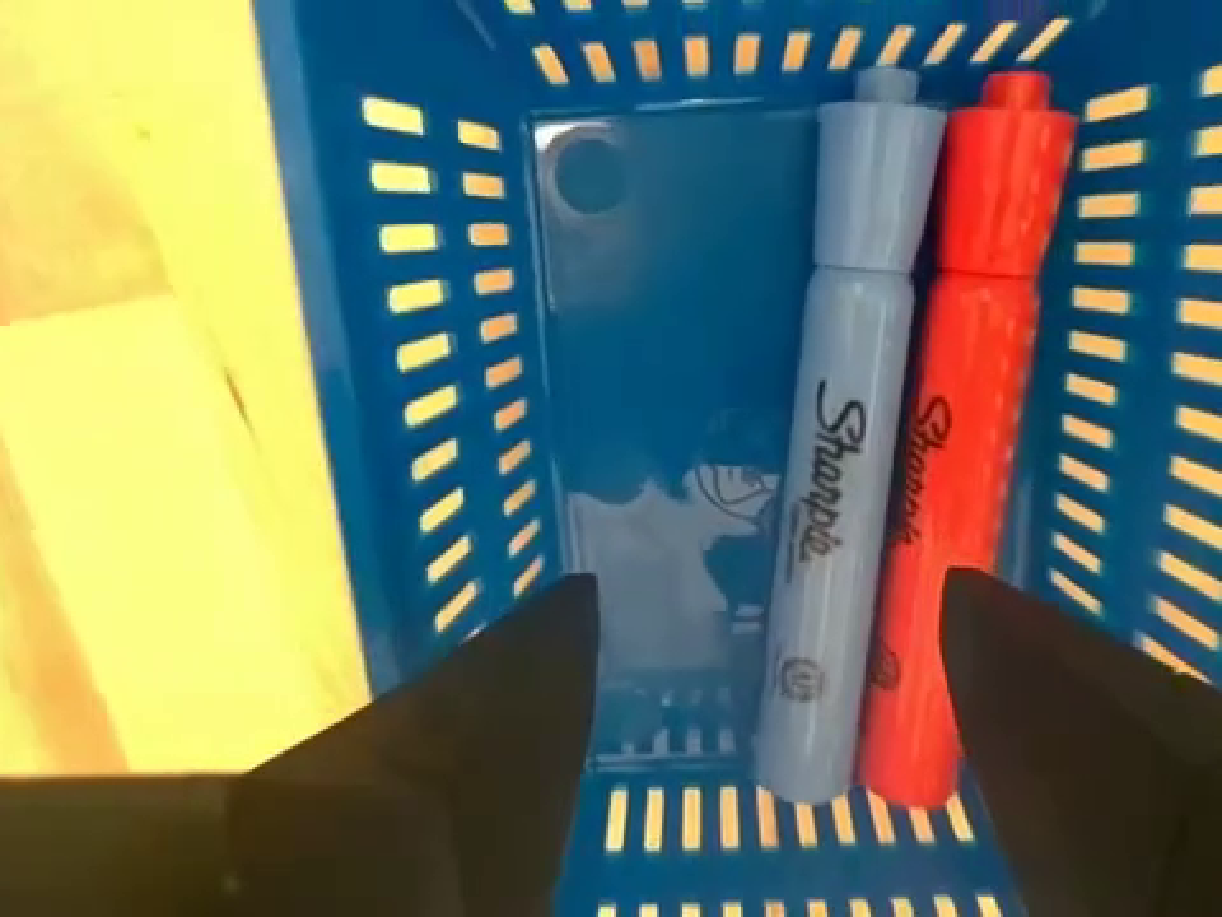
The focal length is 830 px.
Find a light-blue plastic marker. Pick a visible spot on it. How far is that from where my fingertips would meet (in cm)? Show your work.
Where the fingertips would meet: pixel (774, 604), depth ≈ 10.9 cm
Light-blue plastic marker: pixel (882, 131), depth ≈ 11.8 cm
Ahead = object depth − fingertip depth = 11.8 − 10.9 = 0.9 cm
Right of the fingertips ≈ 1.6 cm
Down from the fingertips ≈ -6.6 cm
Total distance = √(ahead² + right² + down²) = √(0.9² + 1.6² + (-6.6)²) = 6.9 cm
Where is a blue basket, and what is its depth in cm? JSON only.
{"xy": [546, 151], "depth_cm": 13.4}
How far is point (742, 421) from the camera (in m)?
0.147
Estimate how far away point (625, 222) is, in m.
0.137
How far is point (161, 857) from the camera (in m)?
0.035
